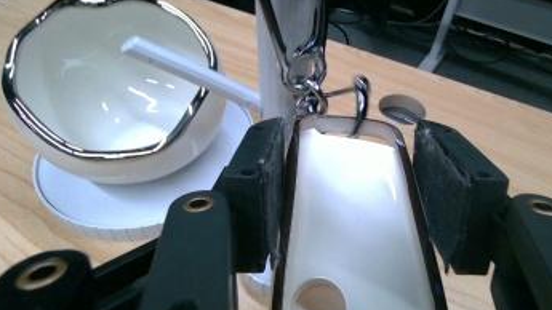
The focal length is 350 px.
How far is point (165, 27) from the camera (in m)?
0.251
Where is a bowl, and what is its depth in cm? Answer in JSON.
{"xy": [112, 117], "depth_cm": 27.3}
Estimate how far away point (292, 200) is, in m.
0.090
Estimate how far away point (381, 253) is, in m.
0.081
